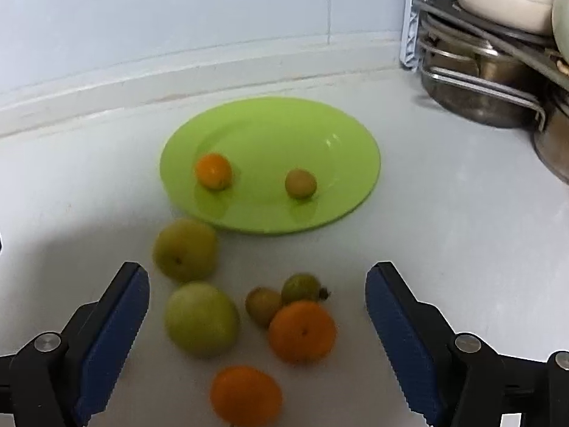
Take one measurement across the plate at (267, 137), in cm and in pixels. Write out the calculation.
Real size ≈ 21.7 cm
Edge pixels: (160, 165), (379, 165)
Size in the image = 379 − 160 = 219 px
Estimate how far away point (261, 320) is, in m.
0.237
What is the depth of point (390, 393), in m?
0.198
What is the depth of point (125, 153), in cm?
42.8
